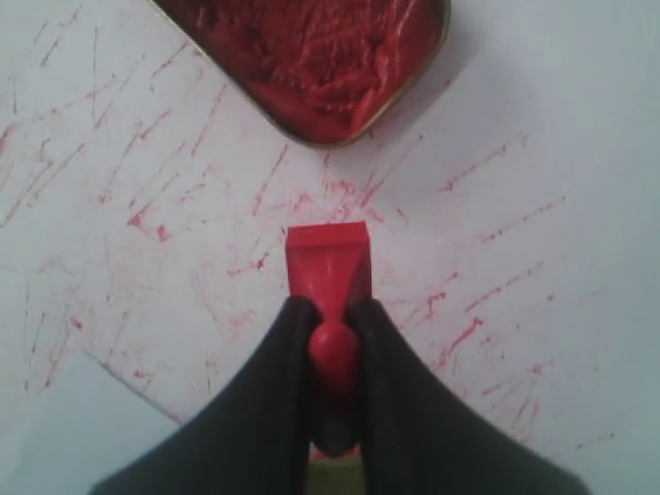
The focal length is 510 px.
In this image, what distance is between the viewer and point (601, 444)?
0.744 ft

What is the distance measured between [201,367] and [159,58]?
137 mm

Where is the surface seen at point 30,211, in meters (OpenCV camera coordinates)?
(-0.133, -0.006, 0.229)

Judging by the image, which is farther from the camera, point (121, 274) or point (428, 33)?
point (121, 274)

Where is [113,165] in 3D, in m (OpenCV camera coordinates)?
(-0.094, -0.026, 0.224)

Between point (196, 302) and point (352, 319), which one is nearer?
point (352, 319)

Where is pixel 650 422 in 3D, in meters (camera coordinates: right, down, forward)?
(0.141, 0.086, 0.224)

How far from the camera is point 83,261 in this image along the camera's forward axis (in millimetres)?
230

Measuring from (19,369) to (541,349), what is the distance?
0.777ft

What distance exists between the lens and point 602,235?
0.705 feet

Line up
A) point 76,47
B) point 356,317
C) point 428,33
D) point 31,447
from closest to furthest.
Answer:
point 356,317, point 428,33, point 76,47, point 31,447

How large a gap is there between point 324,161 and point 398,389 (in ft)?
0.48

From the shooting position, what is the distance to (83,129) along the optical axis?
0.22 meters

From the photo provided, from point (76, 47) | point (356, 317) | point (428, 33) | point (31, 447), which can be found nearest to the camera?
point (356, 317)

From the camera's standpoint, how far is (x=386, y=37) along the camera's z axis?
188 millimetres

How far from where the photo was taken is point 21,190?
0.749ft

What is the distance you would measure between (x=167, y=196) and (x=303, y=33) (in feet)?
0.30

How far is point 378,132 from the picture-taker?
0.21 m

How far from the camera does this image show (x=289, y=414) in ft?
0.30

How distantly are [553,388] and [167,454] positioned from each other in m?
0.20

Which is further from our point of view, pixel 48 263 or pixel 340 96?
pixel 48 263

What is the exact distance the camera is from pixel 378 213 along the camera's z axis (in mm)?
219

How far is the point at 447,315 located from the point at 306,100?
0.11 m
